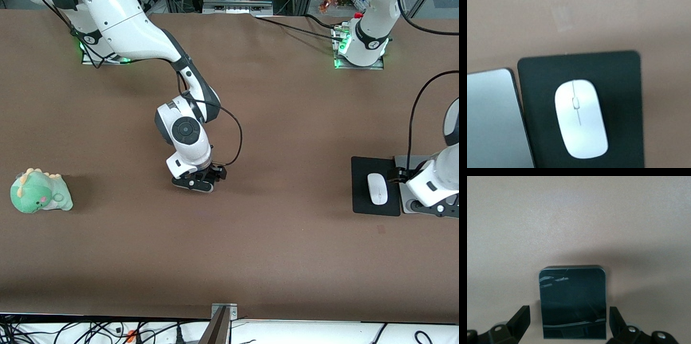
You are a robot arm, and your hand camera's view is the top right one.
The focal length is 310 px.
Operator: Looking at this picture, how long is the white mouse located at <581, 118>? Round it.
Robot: 11 centimetres
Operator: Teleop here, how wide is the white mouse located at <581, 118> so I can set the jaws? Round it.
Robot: 6 centimetres
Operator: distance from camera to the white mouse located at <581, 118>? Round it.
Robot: 41 centimetres
